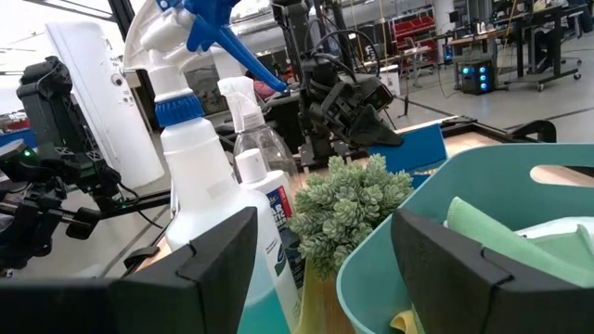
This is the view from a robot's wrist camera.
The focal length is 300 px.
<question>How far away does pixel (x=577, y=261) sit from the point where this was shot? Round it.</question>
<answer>0.22 m</answer>
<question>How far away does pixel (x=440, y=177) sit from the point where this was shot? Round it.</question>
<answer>0.30 m</answer>
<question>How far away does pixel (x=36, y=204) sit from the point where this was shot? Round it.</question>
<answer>0.52 m</answer>
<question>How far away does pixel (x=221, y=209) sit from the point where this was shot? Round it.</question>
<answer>0.22 m</answer>
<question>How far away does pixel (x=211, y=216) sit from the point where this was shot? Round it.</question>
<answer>0.22 m</answer>
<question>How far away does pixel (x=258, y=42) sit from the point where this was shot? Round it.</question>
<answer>5.02 m</answer>
